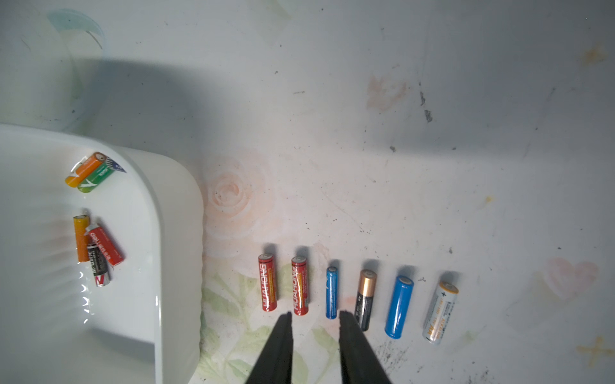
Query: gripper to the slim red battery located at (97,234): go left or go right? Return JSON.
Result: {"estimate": "left"}
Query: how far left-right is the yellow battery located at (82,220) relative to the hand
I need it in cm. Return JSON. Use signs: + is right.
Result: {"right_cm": -22.1}
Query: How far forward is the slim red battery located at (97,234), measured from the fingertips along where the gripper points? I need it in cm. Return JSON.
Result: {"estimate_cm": 10.7}
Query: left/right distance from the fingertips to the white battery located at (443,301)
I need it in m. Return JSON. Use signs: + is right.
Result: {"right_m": 0.107}
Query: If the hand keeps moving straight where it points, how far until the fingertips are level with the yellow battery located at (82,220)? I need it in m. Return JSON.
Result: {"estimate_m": 0.112}
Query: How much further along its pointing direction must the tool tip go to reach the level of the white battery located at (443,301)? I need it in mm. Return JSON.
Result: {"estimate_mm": 58}
